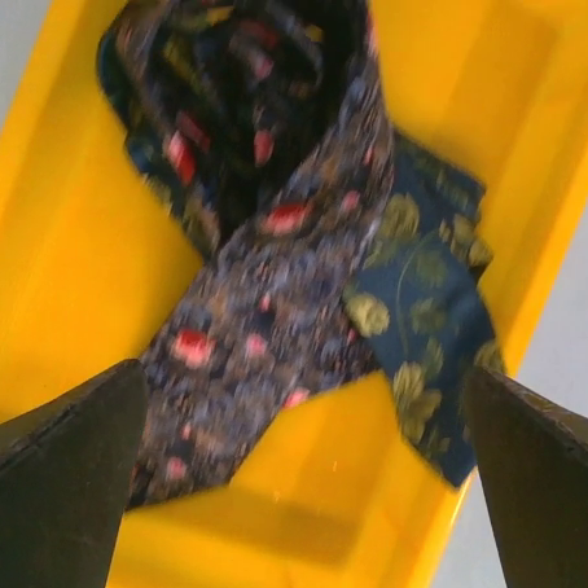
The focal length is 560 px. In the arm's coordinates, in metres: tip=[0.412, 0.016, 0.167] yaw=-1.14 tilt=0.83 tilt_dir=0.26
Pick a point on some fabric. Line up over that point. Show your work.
Fabric: pixel (323, 213)
Where the gripper would land: (256, 332)
Offset right in the picture ≈ 0.029 m
Offset up in the picture ≈ 0.055 m
Picture right, in the arm's axes = (cos(yaw), sin(yaw)) = (cos(-1.14), sin(-1.14)) = (0.418, -0.909)
Picture up, in the arm's axes = (-sin(yaw), cos(yaw)) = (0.909, 0.418)
Move = offset right × picture right + offset up × picture up = 0.029 × (0.418, -0.909) + 0.055 × (0.909, 0.418) = (0.062, -0.003) m
Goal = tip + move = (0.412, 0.016) + (0.062, -0.003) = (0.474, 0.013) m
Length of the move = √(0.062² + (-0.003)²) = 0.062 m
Already lined up (within 0.02 m)? 0.062 ≥ 0.02, so no
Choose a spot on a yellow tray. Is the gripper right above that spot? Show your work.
Yellow tray: pixel (311, 544)
Where the gripper would land: (256, 332)
Offset right in the picture ≈ 0.033 m
Offset up in the picture ≈ -0.126 m
Picture right, in the arm's axes = (cos(yaw), sin(yaw)) = (cos(-1.14), sin(-1.14)) = (0.418, -0.909)
Picture up, in the arm's axes = (-sin(yaw), cos(yaw)) = (0.909, 0.418)
Move = offset right × picture right + offset up × picture up = 0.033 × (0.418, -0.909) + (-0.126) × (0.909, 0.418) = (-0.101, -0.083) m
Goal = tip + move = (0.412, 0.016) + (-0.101, -0.083) = (0.311, -0.067) m
Length of the move = √((-0.101)² + (-0.083)²) = 0.131 m
Lined up (within 0.02 m)? 0.131 ≥ 0.02, so no
